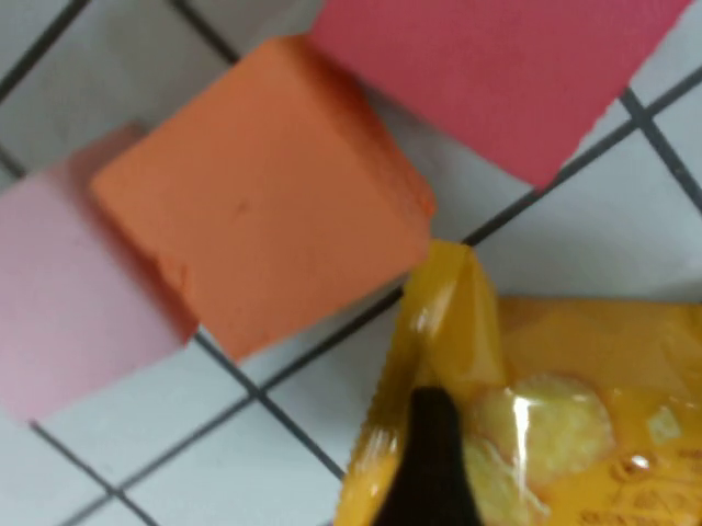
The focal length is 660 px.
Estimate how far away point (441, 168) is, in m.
0.134
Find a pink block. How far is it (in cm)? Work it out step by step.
Position in the image: (86, 317)
Edges: (42, 172), (104, 384)
Size in the image = sqrt((104 - 42)**2 + (384 - 172)**2) = 221 px
Physical size ~ 3.7 cm
Distance from the camera = focal length * physical size / size in the image = 660 * 3.7 / 221 = 11.0 cm
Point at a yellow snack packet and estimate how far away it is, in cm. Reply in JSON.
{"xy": [576, 393], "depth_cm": 12.0}
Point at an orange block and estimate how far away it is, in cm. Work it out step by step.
Position in the image: (274, 202)
Edges: (194, 101), (352, 300)
Size in the image = sqrt((352 - 194)**2 + (300 - 101)**2) = 254 px
Physical size ~ 3.8 cm
Distance from the camera = focal length * physical size / size in the image = 660 * 3.8 / 254 = 9.9 cm
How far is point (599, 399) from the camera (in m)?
0.119
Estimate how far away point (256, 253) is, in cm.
10.4
